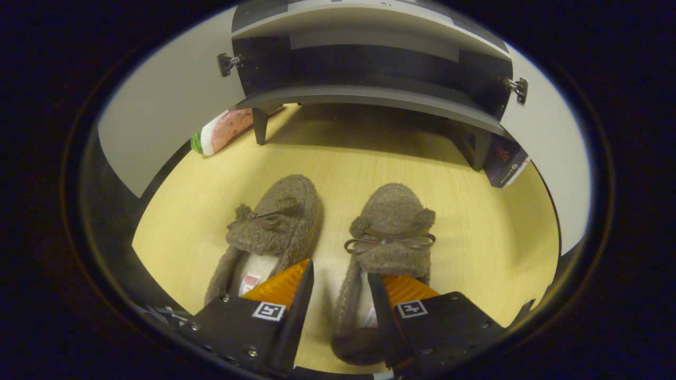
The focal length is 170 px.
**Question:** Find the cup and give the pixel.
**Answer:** I can't tell, because I don't see any cup.

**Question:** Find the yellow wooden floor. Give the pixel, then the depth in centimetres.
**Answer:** (x=475, y=221), 20.4 cm

